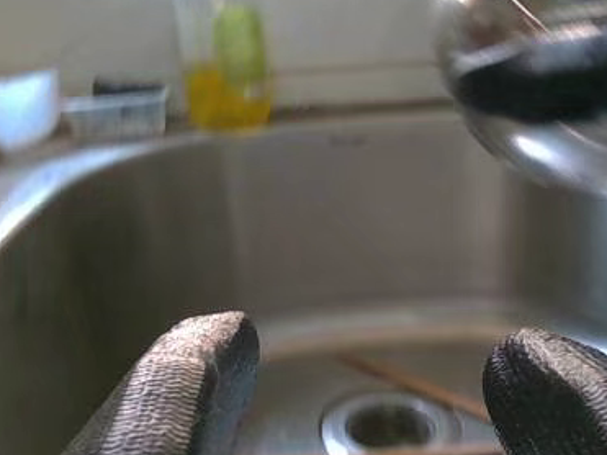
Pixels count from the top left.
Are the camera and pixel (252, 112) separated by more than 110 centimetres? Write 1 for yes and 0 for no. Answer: 0
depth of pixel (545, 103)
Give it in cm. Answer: 21.3 centimetres, roughly.
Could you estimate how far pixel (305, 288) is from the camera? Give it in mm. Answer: I'd say 585 millimetres.
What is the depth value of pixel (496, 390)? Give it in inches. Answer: That's 3.9 inches.
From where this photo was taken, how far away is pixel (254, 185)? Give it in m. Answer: Its depth is about 0.551 metres.
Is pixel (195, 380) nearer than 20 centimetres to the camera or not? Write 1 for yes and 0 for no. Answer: 1
